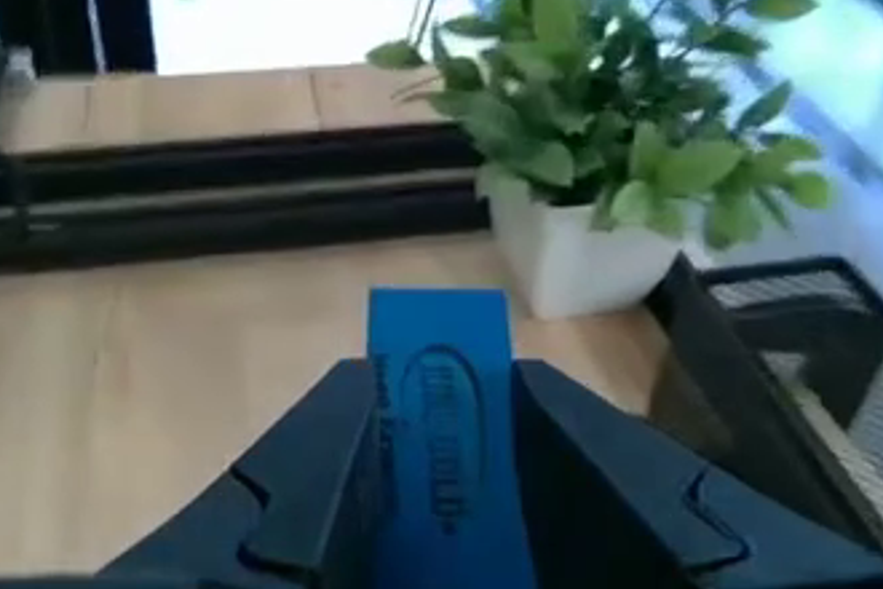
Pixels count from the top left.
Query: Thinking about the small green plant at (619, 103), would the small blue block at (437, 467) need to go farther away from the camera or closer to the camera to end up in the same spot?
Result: Farther.
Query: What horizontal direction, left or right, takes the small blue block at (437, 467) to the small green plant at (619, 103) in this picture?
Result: Right.
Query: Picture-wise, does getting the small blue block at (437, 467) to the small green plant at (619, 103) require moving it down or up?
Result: Up.
